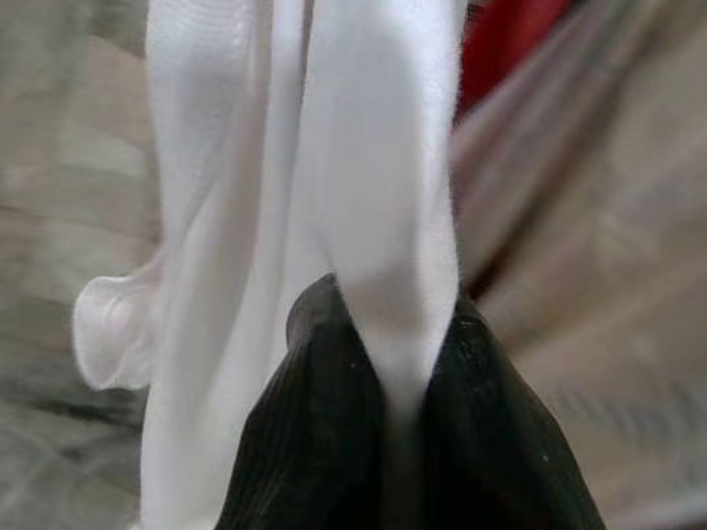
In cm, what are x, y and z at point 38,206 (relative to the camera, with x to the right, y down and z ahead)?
(-52.3, -9.7, 86.7)

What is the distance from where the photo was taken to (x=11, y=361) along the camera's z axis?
76.3cm

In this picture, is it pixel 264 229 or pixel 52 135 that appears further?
pixel 52 135

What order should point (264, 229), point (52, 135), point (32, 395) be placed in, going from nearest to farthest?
point (264, 229), point (32, 395), point (52, 135)

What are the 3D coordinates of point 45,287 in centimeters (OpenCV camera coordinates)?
(-47.7, 3.5, 80.8)

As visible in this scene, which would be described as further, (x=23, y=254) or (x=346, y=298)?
(x=23, y=254)

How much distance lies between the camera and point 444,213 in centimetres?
6.5

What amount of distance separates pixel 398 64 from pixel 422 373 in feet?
0.121

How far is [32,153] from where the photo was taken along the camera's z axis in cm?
91.9

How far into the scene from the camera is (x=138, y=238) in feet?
2.821

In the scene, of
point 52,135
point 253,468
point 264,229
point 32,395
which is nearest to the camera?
point 253,468

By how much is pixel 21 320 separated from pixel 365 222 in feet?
2.891

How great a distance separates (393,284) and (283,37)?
0.201ft

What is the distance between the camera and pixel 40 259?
0.826 m

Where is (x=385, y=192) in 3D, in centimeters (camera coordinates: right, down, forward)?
(0.4, -0.9, 6.5)

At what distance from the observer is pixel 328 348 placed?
0.063 meters

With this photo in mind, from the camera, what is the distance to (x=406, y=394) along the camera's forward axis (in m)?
0.064

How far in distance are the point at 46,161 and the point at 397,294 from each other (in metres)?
1.025

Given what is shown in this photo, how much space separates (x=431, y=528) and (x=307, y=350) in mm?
25

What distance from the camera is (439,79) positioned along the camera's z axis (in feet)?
0.207

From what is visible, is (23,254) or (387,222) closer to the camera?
(387,222)

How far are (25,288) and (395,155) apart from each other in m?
0.901

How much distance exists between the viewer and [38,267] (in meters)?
0.820
